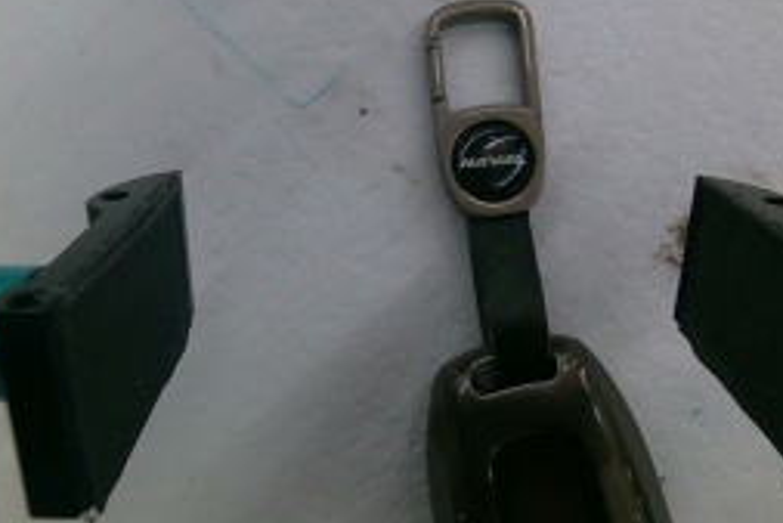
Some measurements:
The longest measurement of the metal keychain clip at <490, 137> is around 43 mm.
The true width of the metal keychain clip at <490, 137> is 22 mm.
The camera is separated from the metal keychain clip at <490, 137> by 130 mm.
